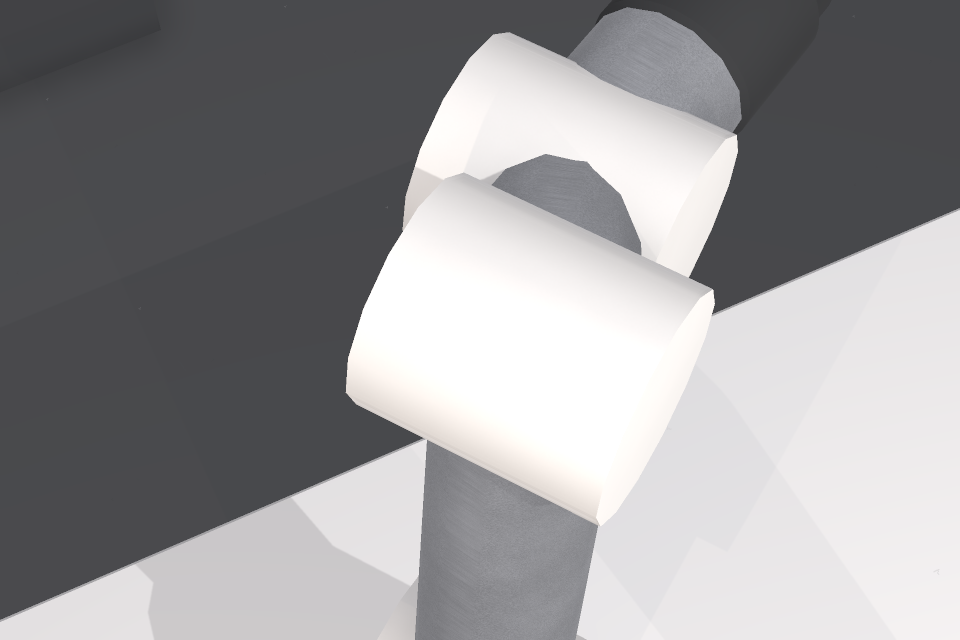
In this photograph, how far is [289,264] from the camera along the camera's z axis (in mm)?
2099

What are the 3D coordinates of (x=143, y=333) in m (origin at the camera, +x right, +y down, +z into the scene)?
(-0.305, 0.012, 2.070)

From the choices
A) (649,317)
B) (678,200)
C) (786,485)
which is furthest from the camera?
(786,485)

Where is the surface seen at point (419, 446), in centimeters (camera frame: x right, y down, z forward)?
(-3.4, 7.1, 128.3)

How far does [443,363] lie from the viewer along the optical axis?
77.6cm

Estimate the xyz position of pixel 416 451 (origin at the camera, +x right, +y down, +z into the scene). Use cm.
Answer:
(-3.6, 7.4, 128.2)

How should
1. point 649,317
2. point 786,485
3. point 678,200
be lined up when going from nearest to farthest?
point 649,317
point 678,200
point 786,485

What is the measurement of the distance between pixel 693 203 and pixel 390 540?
453 millimetres

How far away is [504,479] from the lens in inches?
32.44

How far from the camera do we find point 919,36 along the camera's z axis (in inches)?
86.42

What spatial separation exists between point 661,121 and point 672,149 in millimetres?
17

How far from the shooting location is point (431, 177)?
0.863m

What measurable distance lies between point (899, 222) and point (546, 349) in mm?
1394

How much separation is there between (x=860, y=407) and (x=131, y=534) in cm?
87.9

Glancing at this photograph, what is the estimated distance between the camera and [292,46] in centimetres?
220.2

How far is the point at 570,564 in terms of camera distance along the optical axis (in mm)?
898

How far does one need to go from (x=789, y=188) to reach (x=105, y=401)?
25.92 inches

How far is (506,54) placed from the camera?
0.874 meters

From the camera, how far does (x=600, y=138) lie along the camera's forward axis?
2.791 feet

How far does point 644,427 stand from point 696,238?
0.424 feet

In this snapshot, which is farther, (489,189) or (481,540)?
(481,540)
